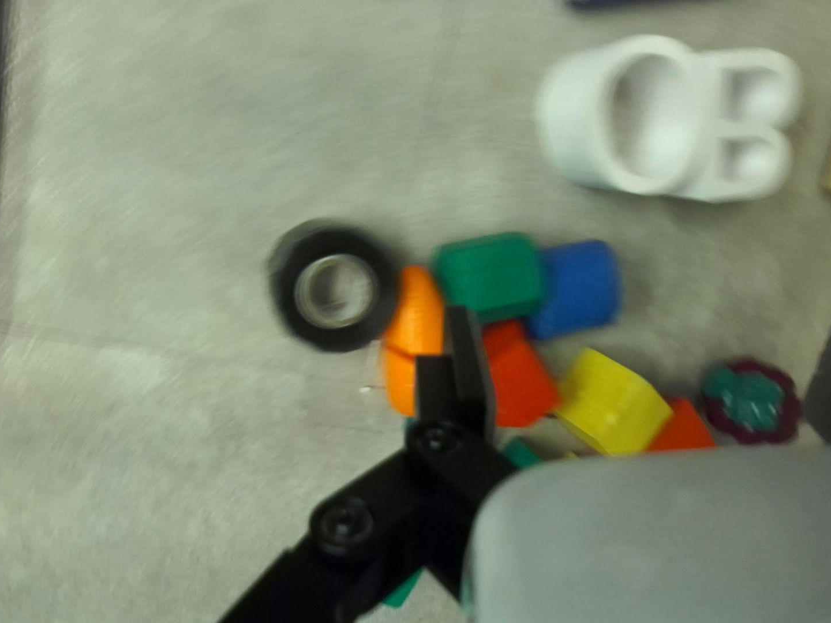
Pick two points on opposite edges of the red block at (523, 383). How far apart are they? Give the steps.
Physical size: about 5.2 cm
Endpoints: (513, 320), (531, 425)
Size in pixels = sqrt((531 - 513)^2 + (425 - 320)^2) = 107 px
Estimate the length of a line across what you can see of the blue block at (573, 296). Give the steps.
Physical size: about 4.2 cm
Endpoints: (564, 244), (579, 330)
Size in pixels = sqrt((579 - 564)^2 + (330 - 244)^2) = 87 px
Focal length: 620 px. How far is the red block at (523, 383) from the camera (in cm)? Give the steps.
Depth = focal length * physical size / size in pixels = 620 * 5.2 / 107 = 30.1 cm
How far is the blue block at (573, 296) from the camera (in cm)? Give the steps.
Depth = focal length * physical size / size in pixels = 620 * 4.2 / 87 = 29.9 cm
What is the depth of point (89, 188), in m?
0.256
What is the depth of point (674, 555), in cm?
6.8
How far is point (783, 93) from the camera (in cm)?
28.4
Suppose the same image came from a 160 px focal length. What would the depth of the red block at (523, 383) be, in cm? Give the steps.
Depth = focal length * physical size / size in pixels = 160 * 5.2 / 107 = 7.8 cm
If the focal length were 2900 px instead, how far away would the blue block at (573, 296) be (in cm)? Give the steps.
Depth = focal length * physical size / size in pixels = 2900 * 4.2 / 87 = 140.0 cm
